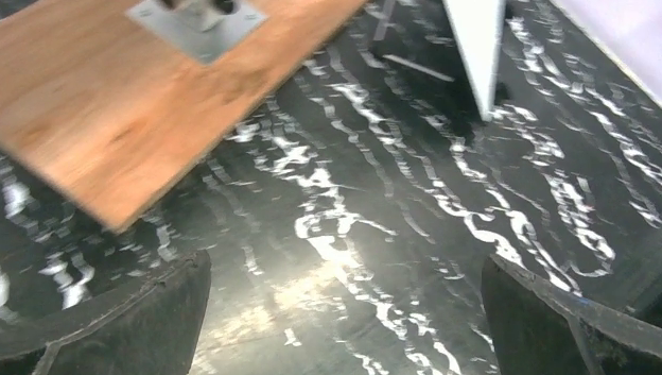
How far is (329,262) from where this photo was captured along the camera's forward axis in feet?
1.312

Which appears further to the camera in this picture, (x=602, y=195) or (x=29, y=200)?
(x=602, y=195)

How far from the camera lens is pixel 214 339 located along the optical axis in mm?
350

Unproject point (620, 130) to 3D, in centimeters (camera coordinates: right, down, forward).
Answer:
(36.9, -7.3, 56.8)

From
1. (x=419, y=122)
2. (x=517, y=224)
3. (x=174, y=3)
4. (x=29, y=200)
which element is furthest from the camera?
(x=419, y=122)

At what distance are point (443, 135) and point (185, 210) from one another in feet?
0.915

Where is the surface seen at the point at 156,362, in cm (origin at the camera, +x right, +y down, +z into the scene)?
(-4.2, 4.2, 11.0)

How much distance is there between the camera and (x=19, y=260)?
1.141 ft

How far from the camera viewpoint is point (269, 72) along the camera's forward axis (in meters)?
0.472

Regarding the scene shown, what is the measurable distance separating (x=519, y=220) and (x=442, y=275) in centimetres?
11.4

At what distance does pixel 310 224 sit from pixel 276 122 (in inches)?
4.44

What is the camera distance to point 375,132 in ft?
1.573

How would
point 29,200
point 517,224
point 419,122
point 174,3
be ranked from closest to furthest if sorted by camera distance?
point 29,200, point 174,3, point 517,224, point 419,122

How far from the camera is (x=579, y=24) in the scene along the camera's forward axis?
657mm

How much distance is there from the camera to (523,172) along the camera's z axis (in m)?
0.498

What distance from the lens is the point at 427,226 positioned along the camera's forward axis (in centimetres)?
43.8

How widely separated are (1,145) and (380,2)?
0.433m

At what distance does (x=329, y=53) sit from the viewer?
1.706 feet

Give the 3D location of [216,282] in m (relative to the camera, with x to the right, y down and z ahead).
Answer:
(-0.091, 0.076, 0.371)

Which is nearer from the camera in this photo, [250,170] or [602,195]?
[250,170]

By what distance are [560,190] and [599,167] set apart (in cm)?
7.5

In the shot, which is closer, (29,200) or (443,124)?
(29,200)

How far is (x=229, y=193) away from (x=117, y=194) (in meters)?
0.090
